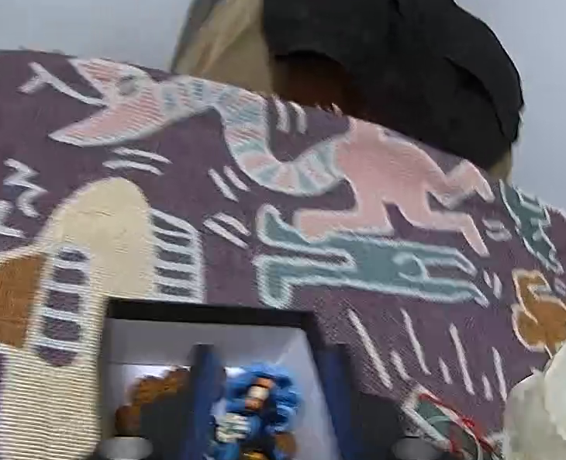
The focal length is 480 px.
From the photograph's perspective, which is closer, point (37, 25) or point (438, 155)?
point (438, 155)

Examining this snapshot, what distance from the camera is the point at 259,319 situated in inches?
8.91

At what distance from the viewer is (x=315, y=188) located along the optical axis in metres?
0.42

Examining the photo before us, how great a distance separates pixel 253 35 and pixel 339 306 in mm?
400

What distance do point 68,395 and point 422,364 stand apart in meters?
0.23

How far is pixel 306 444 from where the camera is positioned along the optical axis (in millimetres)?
218

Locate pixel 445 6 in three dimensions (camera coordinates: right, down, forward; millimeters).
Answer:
(261, -356, 673)

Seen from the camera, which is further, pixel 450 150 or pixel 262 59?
pixel 450 150

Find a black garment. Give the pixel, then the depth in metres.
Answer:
(386, 28), 0.618 metres

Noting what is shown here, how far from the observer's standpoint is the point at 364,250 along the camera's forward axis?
0.39 m

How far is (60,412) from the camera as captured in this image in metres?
0.20

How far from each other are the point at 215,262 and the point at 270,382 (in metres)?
0.12

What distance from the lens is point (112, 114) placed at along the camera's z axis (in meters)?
0.37

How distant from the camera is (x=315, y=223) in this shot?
1.261 ft

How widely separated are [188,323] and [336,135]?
11.31 inches

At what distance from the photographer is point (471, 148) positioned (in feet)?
2.16

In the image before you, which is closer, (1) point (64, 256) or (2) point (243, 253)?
(1) point (64, 256)

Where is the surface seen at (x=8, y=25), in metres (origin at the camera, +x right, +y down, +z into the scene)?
(-0.967, -0.731, 1.376)
